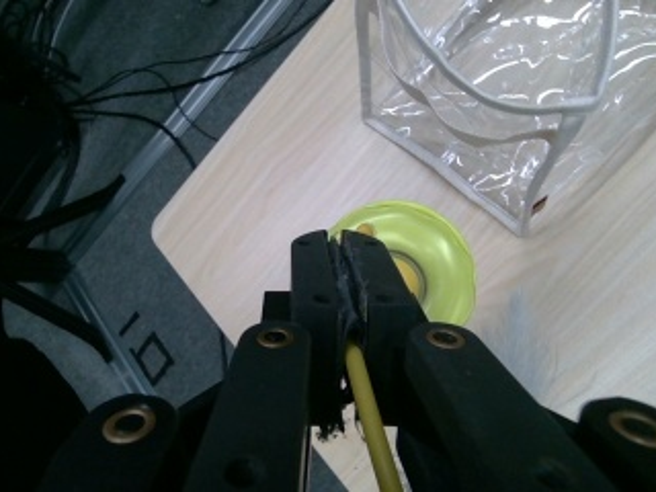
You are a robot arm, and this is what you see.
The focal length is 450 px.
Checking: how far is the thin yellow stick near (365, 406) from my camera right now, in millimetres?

76 millimetres

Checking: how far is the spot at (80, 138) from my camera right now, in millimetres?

1557 millimetres

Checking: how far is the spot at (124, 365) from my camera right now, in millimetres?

1380 millimetres

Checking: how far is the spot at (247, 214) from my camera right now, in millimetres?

530 millimetres

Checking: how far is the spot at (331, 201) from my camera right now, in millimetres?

495 millimetres

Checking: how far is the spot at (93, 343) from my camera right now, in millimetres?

1386 millimetres

